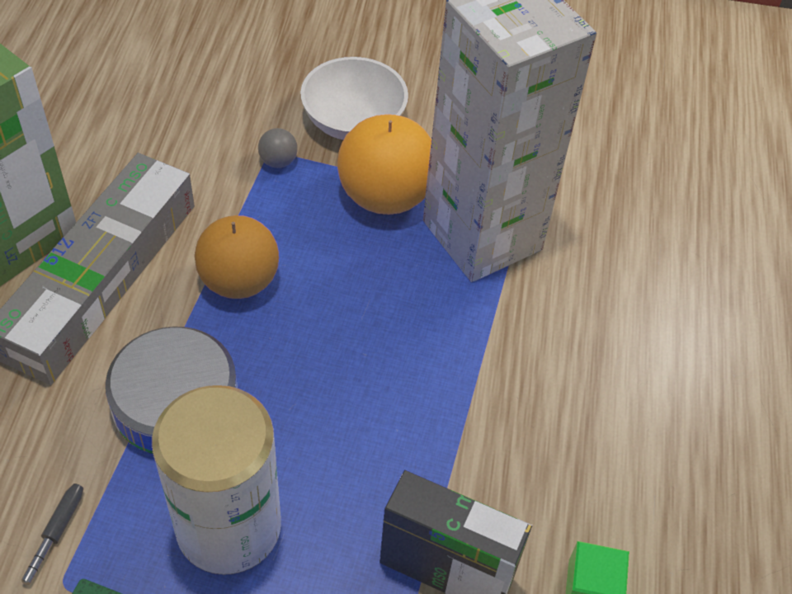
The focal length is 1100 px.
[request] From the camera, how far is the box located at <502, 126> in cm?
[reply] around 69.2 cm
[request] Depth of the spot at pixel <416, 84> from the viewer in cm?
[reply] around 94.6 cm
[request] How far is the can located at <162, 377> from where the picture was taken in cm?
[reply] around 71.8 cm
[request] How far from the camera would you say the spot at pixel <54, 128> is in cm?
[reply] around 89.5 cm
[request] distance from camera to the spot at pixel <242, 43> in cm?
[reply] around 96.6 cm
